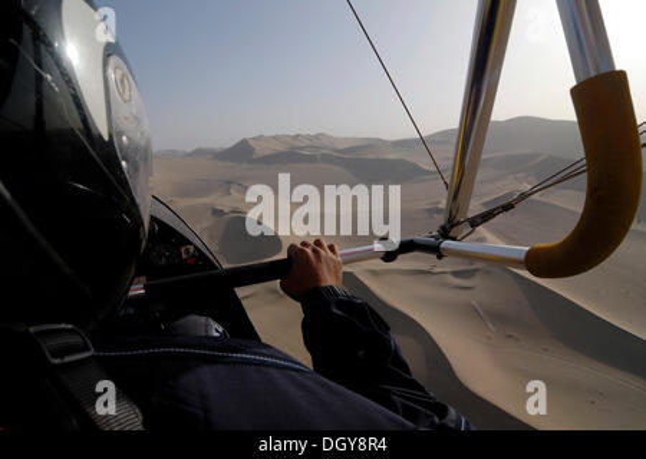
Query: Estimate the distance from the camera to the blue jacket sleeve. Use inches. Digits only.
Result: 17.8
Query: What's the depth of the seat belt buckle in this frame? Use inches. Digits only.
Result: 12.9
